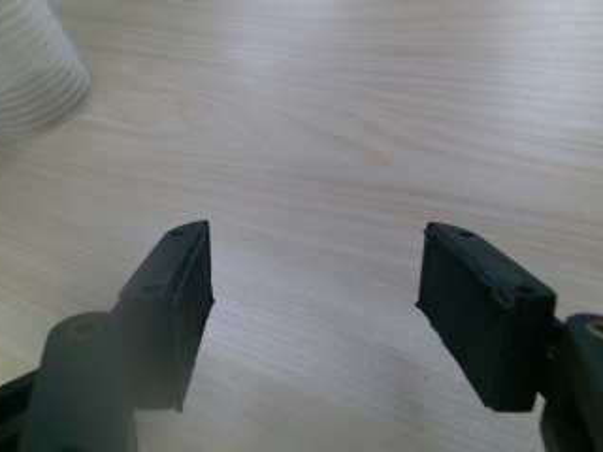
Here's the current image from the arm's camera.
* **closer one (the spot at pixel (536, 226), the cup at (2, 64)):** the spot at pixel (536, 226)
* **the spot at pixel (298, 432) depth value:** 0.127 m
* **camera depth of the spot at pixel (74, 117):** 0.225 m
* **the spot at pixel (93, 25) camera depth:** 0.282 m
